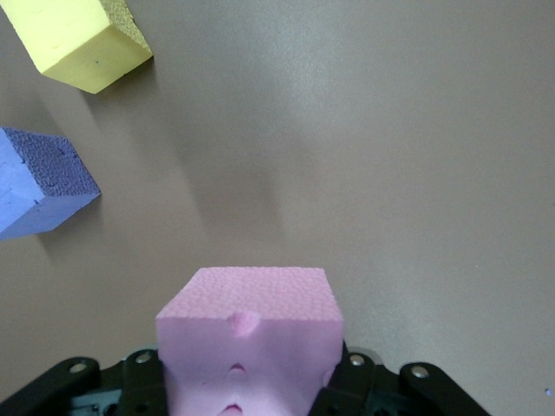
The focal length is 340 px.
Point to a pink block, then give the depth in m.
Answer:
[250, 328], 0.099 m

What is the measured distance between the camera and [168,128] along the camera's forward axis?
28.2cm

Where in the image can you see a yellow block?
(83, 39)

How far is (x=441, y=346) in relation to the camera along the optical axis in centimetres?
28.0

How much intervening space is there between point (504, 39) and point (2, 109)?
1.367 feet

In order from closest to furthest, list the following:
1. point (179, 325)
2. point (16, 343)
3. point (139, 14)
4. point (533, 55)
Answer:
point (179, 325) → point (533, 55) → point (139, 14) → point (16, 343)

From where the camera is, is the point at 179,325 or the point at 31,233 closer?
the point at 179,325

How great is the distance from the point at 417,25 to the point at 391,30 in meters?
0.019

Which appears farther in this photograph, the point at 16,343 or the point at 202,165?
the point at 16,343

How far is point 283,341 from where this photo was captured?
0.324 ft

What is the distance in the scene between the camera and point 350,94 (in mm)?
264

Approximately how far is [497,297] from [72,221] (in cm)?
37.0

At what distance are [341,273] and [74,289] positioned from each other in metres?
0.244

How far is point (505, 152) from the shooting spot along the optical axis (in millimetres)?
257

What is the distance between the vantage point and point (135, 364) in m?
0.095

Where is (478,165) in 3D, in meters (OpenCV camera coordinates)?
(0.154, -0.036, 0.260)

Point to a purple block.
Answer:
[39, 180]

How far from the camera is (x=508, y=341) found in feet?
0.898

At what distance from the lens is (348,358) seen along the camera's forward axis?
100 mm

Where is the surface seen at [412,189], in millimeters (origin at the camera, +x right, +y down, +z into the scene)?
(105, -18, 267)
